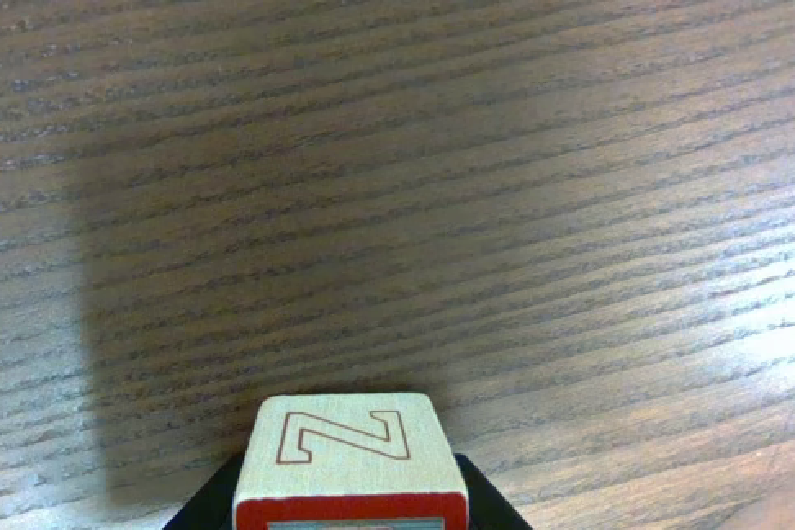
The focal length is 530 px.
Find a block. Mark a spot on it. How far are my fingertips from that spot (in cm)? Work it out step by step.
Where the fingertips would meet: pixel (341, 482), depth: about 9.5 cm
Block: pixel (350, 499), depth: about 6.5 cm
Forward = object depth - fingertip depth = 6.5 - 9.5 = -3.0 cm
Right of the fingertips: about 0.2 cm
Down from the fingertips: about -0.9 cm
Straight-line distance = sqrt(forward^2 + right^2 + down^2) = sqrt((-3.0)^2 + 0.2^2 + (-0.9)^2) = 3.1 cm
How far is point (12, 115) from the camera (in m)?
0.08
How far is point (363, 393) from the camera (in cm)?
9.6
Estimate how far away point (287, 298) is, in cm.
8.9
